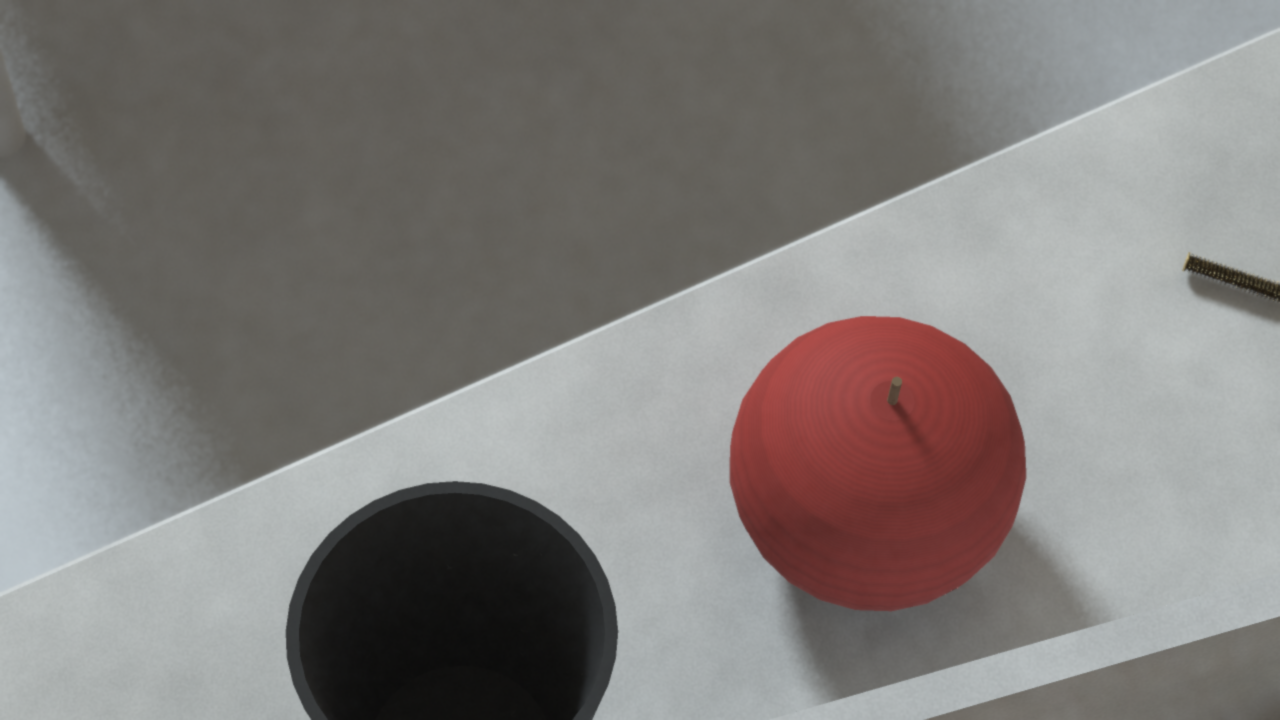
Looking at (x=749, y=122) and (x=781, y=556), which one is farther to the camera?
(x=749, y=122)

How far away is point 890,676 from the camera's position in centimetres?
72.8

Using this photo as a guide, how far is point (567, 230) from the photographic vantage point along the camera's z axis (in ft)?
5.24

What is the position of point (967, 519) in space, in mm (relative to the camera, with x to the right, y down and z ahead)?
(80, 39, 689)

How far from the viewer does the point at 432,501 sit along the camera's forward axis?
0.66 metres

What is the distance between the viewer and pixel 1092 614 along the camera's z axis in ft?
2.42

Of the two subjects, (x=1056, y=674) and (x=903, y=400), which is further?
(x=903, y=400)

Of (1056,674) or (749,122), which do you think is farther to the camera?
(749,122)

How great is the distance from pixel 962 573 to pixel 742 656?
0.213 ft

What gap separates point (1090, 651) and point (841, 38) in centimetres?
109.2

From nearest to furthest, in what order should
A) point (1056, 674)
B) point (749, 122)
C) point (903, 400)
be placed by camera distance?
point (1056, 674) < point (903, 400) < point (749, 122)

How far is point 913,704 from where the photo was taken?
596 mm

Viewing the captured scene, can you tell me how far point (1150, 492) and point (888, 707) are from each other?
18.4cm

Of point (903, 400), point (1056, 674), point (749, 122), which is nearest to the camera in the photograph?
point (1056, 674)

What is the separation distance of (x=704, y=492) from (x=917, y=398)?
0.09m

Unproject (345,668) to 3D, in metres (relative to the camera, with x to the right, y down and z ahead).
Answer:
(-0.071, 0.074, 0.682)

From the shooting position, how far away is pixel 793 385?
2.284ft

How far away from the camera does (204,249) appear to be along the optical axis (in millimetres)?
1585

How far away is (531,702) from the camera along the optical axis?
0.72 meters

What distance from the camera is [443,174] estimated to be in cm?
161.3

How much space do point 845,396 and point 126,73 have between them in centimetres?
102.6

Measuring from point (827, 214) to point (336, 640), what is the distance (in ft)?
3.17

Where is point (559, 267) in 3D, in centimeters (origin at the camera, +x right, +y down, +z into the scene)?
(-4.5, -5.2, 158.7)
